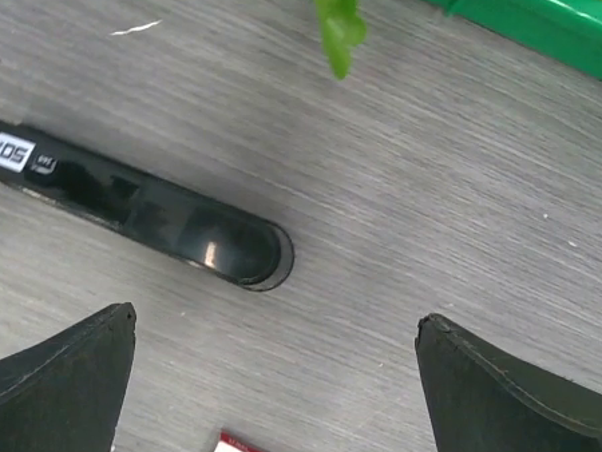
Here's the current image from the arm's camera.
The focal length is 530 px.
Operator: Is the camera more than 20 centimeters away from the surface at (x=369, y=30)? Answer yes or no.
Robot: Yes
Operator: So how far away from us is the surface at (x=416, y=214) in this picture in cm?
Robot: ~28.0 centimeters
Operator: does the surface at (x=514, y=376) sit further than 6.8 centimeters away from the lens
Answer yes or no.
Robot: Yes
